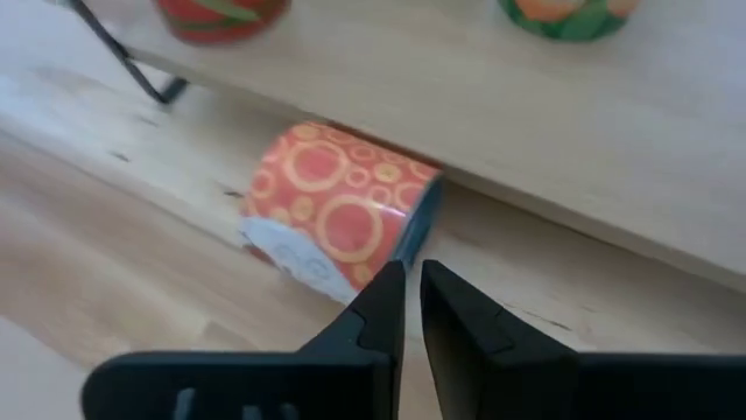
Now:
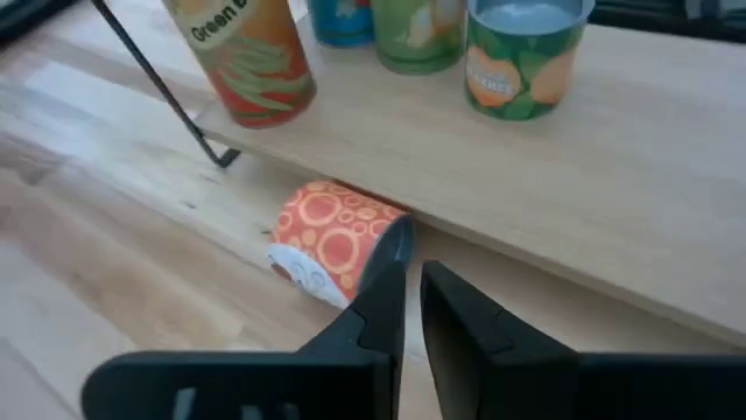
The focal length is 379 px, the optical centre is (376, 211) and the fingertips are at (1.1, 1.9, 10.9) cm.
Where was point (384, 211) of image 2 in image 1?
[410, 169]
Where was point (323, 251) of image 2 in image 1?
[325, 229]
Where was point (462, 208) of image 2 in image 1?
[515, 164]
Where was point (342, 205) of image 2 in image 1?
[349, 161]
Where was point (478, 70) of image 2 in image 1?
out of view
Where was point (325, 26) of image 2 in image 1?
out of view
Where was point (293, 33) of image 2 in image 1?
out of view
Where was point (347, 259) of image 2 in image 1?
[364, 242]
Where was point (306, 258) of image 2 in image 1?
[299, 240]
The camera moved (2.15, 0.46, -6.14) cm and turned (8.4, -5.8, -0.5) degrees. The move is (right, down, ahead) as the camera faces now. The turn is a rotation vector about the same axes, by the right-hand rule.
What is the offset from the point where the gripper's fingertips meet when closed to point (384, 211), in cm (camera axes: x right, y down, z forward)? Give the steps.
Same point in image 1: (410, 169)
Lens distortion: small
Without the rotation = (410, 169) rotated by (-8.4, 5.8, 0.5) degrees = (449, 225)
Disparity in x = 449 − 384 = 65 px
Pixels from centre = 449 − 376 = 73 px
Depth = (focal length × move right − pixels from centre × move ahead) / disparity = (379 × 2.15 − 73 × (-6.14)) / 65 = (814.85 − (-448.22)) / 65 = 1263.07 / 65 = 19.4 cm
Right of the camera = (x − centre x) × depth / focal length = (384 − 376) × 19.4 / 379 = 0.4 cm
Down from the camera = (y − centre y) × depth / focal length = (211 − 211) × 19.4 / 379 = 0.0 cm
From the fingertips = (right, down, depth) − fingertips = (0.4, 0.0, 19.4) − (1.1, 1.9, 10.9) = (-0.7, -1.9, 8.5) cm
Would the fingertips close on that exact spot? no
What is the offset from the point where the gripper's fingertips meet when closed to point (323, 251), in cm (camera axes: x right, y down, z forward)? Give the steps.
Same point in image 1: (325, 229)
Lens distortion: small
Without the rotation = (325, 229) rotated by (-8.4, 5.8, 0.5) degrees = (363, 285)
Disparity in x = 363 − 323 = 40 px
Pixels from centre = 363 − 376 = -13 px
Depth = (focal length × move right − pixels from centre × move ahead) / disparity = (379 × 2.15 − (-13) × (-6.14)) / 40 = (814.85 − 79.82) / 40 = 735.03 / 40 = 18.4 cm
Right of the camera = (x − centre x) × depth / focal length = (323 − 376) × 18.4 / 379 = -2.6 cm
Down from the camera = (y − centre y) × depth / focal length = (251 − 211) × 18.4 / 379 = 1.9 cm
From the fingertips = (right, down, depth) − fingertips = (-2.6, 1.9, 18.4) − (1.1, 1.9, 10.9) = (-3.7, 0.0, 7.5) cm
Would the fingertips close on that exact spot? no
